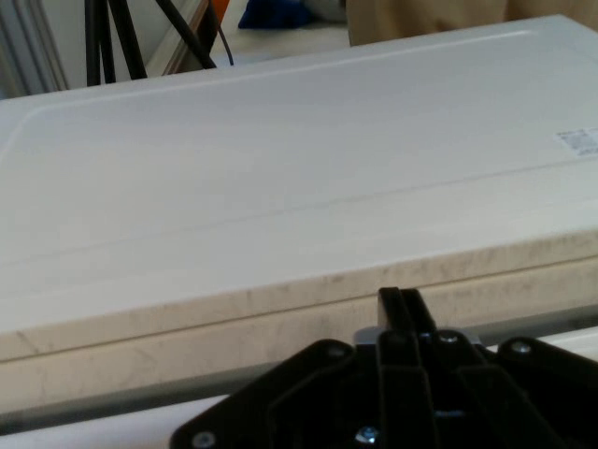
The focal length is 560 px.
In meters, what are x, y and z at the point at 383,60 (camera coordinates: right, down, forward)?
(0.070, -0.137, 0.477)

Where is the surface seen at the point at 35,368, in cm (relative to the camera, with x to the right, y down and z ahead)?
(-11.7, 6.4, 25.2)

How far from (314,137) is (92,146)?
0.507ft

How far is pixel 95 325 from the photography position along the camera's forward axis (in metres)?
0.244

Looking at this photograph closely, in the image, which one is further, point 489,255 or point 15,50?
point 15,50

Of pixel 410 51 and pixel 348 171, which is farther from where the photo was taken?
pixel 410 51

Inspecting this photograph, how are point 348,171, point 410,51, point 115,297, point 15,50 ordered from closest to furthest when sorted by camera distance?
point 115,297 → point 348,171 → point 410,51 → point 15,50

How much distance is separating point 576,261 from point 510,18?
71.9 cm

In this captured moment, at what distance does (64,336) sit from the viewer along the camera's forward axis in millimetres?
245

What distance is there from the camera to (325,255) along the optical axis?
259mm

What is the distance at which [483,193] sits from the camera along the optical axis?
0.950ft

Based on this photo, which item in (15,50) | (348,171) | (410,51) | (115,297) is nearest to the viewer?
(115,297)

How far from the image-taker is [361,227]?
0.276 metres

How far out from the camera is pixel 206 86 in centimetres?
47.4

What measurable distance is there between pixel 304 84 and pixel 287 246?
0.720 ft

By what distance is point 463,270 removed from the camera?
25.8 centimetres

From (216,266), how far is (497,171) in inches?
6.28

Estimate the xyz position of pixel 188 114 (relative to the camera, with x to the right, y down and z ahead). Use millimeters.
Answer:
(-84, -82, 426)

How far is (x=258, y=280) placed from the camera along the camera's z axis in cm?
25.0

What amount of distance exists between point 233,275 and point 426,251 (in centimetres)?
8.8

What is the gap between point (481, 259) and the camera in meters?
0.256

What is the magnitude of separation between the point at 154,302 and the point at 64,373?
5.5 cm

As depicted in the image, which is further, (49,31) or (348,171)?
(49,31)
